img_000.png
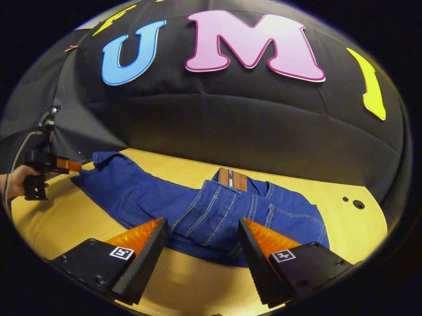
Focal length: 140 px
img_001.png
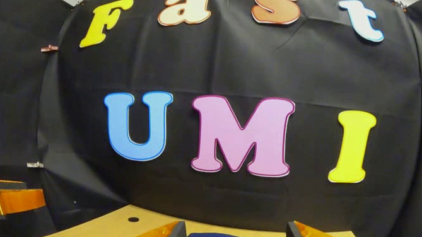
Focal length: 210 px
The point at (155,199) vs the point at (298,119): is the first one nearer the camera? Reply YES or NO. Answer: NO
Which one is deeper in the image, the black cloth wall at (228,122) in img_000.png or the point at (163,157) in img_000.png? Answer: The point at (163,157) in img_000.png, it's more distant.
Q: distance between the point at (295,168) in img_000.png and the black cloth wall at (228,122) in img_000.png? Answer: Roughly 26.8cm.
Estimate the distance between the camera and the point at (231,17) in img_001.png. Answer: Its depth is about 76.0cm.
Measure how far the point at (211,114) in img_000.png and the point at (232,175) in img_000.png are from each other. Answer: 21.5cm or so.
